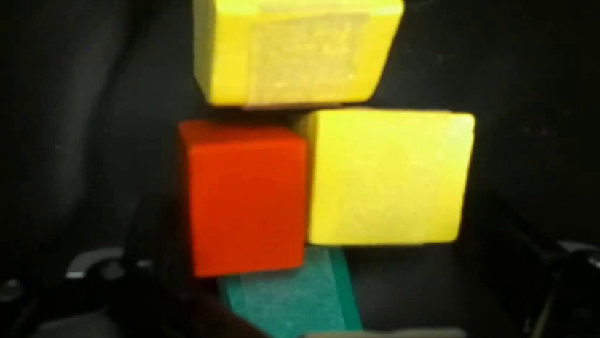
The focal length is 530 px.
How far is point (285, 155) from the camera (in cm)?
12.7
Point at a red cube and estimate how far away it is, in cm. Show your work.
Pixel: (247, 201)
Endpoints: (188, 200), (307, 189)
Span in pixels = sqrt((307 - 188)**2 + (200 - 189)**2) = 120 px
Real span ~ 2.9 cm
Depth = focal length * real span / span in pixels = 530 * 2.9 / 120 = 12.8 cm
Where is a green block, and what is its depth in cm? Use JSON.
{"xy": [301, 299], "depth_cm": 14.1}
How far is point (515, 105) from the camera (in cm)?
15.2
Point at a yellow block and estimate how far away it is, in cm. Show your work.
Pixel: (389, 178)
Endpoints: (308, 177), (467, 176)
Span in pixels = sqrt((467 - 308)**2 + (177 - 176)**2) = 159 px
Real span ~ 4.0 cm
Depth = focal length * real span / span in pixels = 530 * 4.0 / 159 = 13.3 cm
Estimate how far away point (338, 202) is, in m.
0.133
